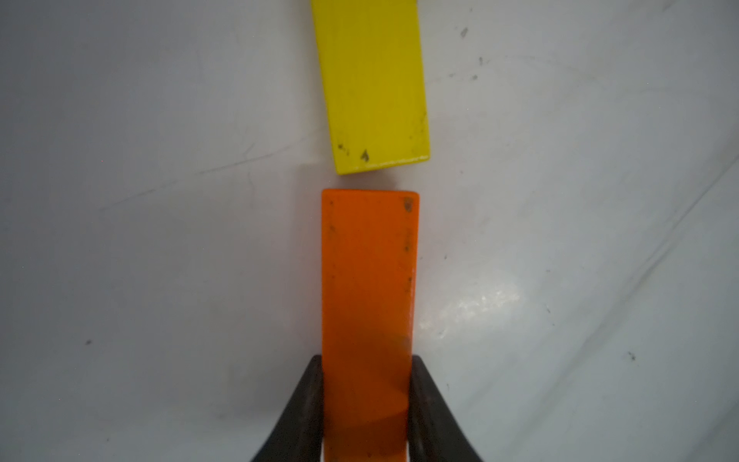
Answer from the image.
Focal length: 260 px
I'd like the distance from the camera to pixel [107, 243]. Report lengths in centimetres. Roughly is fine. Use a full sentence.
The camera sees pixel [107, 243] at a depth of 8 cm.
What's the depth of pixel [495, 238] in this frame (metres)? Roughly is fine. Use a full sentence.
Relative to the camera, pixel [495, 238] sits at a depth of 0.10 m.
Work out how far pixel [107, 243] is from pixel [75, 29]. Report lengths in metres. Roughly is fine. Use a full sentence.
The estimated distance from pixel [75, 29] to pixel [107, 243] is 0.06 m.
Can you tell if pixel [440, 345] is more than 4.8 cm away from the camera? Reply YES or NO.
YES
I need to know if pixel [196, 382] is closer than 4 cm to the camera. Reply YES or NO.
NO
